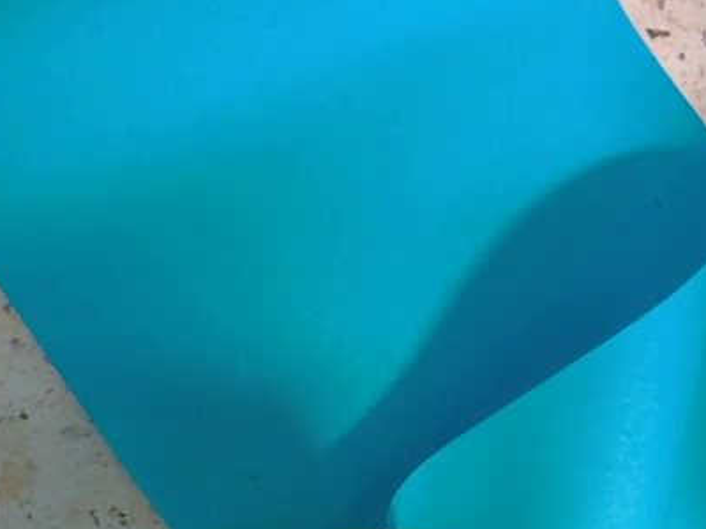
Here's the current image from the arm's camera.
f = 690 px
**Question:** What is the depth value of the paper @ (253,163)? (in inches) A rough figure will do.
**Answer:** About 4 in.

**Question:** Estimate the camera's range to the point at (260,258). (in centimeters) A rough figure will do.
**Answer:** About 10 cm.

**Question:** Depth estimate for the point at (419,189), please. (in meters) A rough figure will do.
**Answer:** About 0.10 m.

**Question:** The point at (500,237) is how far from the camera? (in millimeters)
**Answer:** About 105 mm.

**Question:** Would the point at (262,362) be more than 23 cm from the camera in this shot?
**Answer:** Nope.

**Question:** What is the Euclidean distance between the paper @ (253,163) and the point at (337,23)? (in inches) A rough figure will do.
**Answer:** About 1 in.

